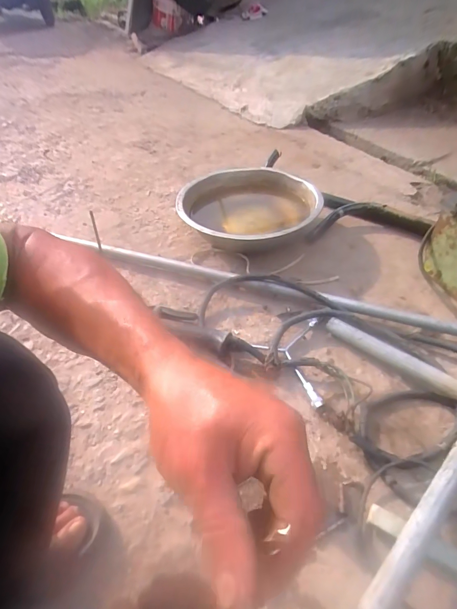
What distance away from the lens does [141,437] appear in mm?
601

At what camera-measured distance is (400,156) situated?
4.511ft

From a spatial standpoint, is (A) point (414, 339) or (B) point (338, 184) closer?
(A) point (414, 339)

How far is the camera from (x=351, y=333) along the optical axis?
2.312ft

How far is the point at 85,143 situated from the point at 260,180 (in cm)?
96.3

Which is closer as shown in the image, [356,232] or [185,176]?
[356,232]

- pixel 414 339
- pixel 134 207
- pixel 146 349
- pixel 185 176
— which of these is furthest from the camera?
pixel 185 176

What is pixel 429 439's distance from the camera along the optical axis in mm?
578

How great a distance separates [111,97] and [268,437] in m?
2.436

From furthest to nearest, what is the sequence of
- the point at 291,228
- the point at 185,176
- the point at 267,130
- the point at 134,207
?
the point at 267,130, the point at 185,176, the point at 134,207, the point at 291,228

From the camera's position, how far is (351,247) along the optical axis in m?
0.969

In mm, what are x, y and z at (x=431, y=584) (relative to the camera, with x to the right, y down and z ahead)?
(245, 338, 433)

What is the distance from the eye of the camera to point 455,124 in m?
1.660

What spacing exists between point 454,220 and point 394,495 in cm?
55.6

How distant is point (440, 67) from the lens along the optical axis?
6.005 feet

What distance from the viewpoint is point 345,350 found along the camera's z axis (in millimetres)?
715

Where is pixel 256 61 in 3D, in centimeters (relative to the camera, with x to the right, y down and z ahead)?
(15.8, -138.1, 204.7)

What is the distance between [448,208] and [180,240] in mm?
657

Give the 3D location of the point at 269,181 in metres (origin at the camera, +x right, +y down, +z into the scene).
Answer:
(0.130, -0.389, 1.136)

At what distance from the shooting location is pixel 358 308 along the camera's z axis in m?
0.754

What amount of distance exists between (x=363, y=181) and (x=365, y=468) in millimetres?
1015

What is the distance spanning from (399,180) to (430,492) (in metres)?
1.061

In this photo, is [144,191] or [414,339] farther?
[144,191]
